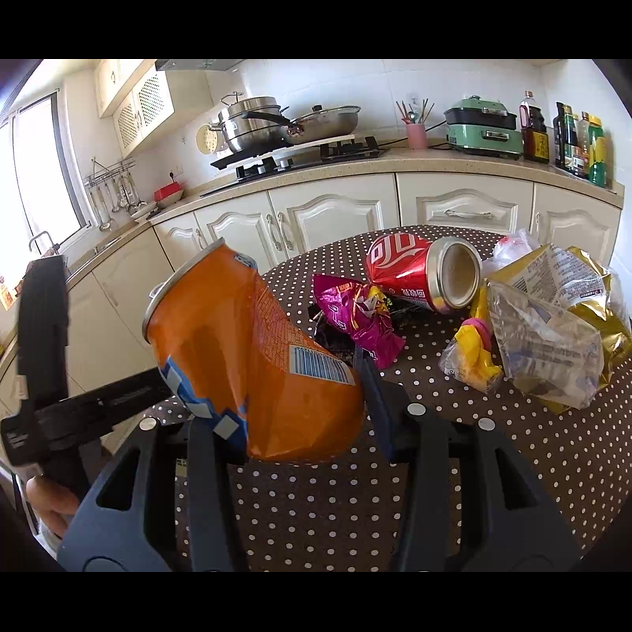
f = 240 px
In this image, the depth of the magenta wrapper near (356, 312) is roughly 7.1 inches.
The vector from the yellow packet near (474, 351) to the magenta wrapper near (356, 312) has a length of 3.6 inches.
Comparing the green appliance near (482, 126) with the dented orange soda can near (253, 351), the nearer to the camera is the dented orange soda can.
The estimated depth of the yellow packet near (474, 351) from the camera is 5.3 inches.
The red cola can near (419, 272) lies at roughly 6.4 inches from the camera.
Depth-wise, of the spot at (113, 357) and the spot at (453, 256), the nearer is the spot at (453, 256).
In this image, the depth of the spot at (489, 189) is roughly 18.8 inches.
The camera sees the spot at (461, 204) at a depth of 21.4 inches.
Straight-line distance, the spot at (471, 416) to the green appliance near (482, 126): 30.7 inches.
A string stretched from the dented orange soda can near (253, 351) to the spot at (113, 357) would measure 53.4 inches.
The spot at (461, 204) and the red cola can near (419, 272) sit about 21.8 inches from each other.
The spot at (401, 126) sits 33.9 inches from the camera.
